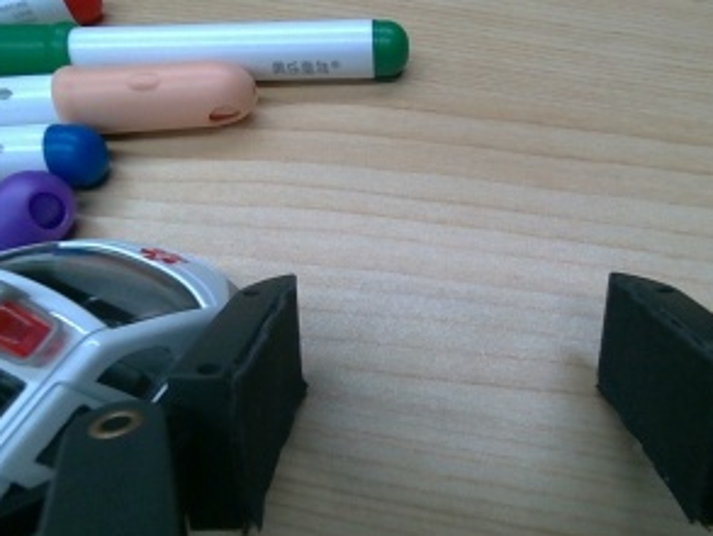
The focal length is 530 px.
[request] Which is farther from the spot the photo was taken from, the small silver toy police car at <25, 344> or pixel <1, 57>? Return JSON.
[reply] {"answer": "pixel <1, 57>"}
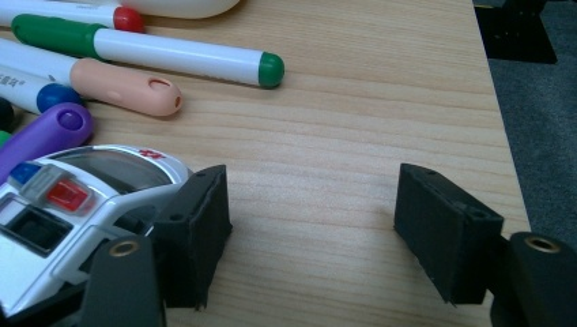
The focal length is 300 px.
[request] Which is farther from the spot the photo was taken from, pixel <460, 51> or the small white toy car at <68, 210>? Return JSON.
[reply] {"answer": "pixel <460, 51>"}
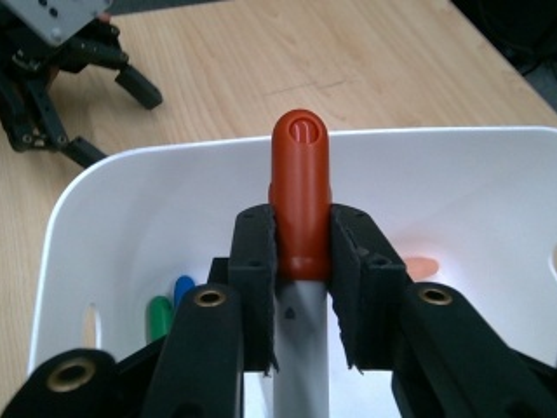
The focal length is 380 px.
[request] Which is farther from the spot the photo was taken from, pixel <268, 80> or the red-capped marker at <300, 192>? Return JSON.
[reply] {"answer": "pixel <268, 80>"}
